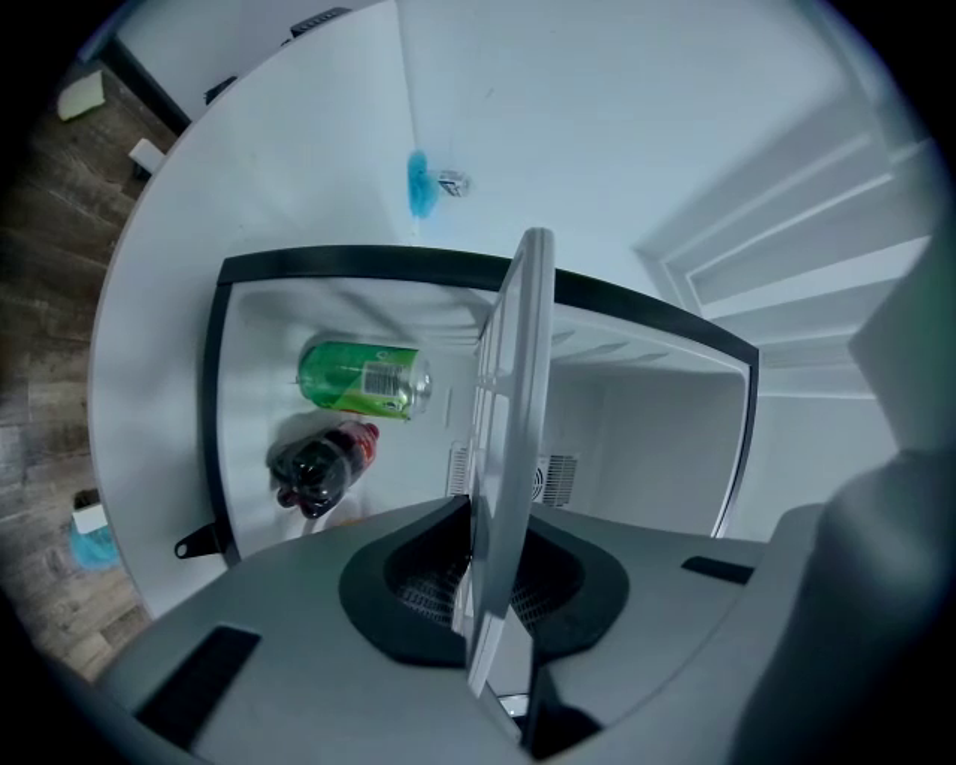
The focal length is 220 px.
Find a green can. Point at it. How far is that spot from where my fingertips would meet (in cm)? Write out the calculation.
Where the fingertips would meet: pixel (492, 487), depth ≈ 11.0 cm
Green can: pixel (363, 377), depth ≈ 16.6 cm
Forward = object depth - fingertip depth = 16.6 - 11.0 = 5.6 cm
Right of the fingertips ≈ -9.7 cm
Down from the fingertips ≈ -5.9 cm
Straight-line distance = √(forward² + right² + down²) = √(5.6² + (-9.7)² + (-5.9)²) = 12.7 cm
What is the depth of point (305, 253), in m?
0.099
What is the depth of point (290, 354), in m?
0.157
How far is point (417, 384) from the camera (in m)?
0.176
